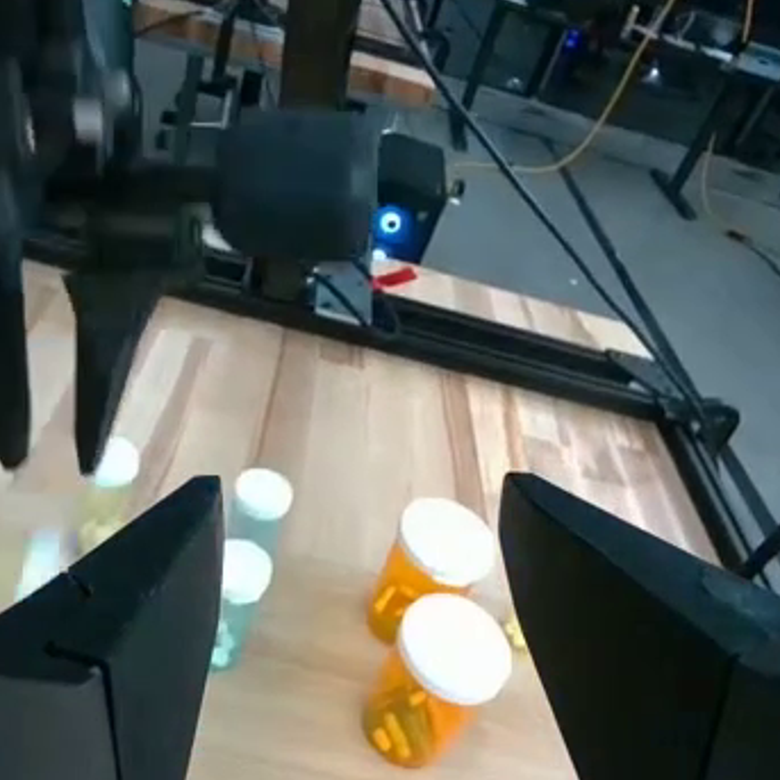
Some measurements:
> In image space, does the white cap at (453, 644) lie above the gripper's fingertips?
No.
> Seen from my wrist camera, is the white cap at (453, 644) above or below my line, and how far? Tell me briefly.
Roughly 5 inches down.
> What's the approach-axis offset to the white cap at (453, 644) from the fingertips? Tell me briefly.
Roughly 5 inches.
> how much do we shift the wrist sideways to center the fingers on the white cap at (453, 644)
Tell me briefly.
Close to 2 inches to the right.
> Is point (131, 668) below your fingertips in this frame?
Yes.
